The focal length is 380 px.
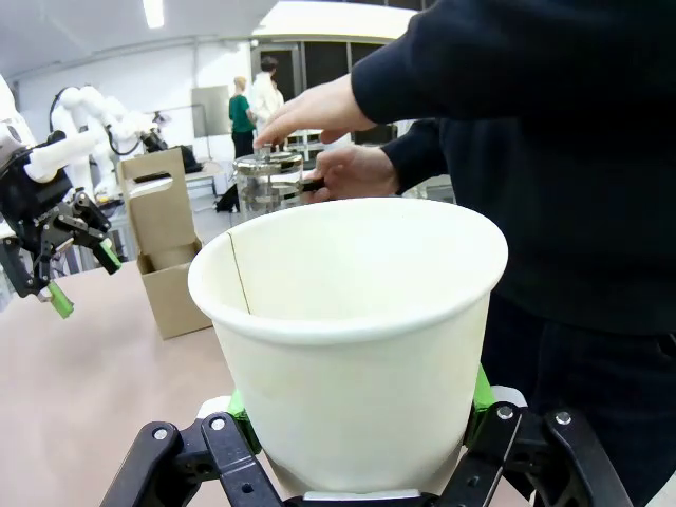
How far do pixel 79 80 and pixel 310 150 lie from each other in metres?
3.858

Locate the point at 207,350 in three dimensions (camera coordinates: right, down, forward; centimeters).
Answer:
(-15.5, 10.4, 43.1)

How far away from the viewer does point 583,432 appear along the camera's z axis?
0.252 feet

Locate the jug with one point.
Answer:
[269, 188]

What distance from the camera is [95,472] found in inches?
9.75

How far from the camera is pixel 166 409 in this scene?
33.2cm

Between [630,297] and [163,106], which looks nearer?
[630,297]

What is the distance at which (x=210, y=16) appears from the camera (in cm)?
399.7

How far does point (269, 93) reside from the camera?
3698mm

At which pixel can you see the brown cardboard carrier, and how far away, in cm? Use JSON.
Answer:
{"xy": [165, 248], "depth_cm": 51.8}

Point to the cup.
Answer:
[348, 338]

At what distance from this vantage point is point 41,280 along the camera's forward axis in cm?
30.6

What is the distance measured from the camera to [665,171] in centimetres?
17.3

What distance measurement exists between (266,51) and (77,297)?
241.82 inches

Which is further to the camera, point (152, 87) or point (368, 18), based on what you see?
point (368, 18)

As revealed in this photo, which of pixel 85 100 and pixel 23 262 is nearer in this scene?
pixel 23 262

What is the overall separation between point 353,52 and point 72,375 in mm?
6947

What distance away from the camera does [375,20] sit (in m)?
5.827

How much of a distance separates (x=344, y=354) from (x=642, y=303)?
0.250 meters

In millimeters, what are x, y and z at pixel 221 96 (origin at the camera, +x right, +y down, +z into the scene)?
(-1819, -2574, 5417)
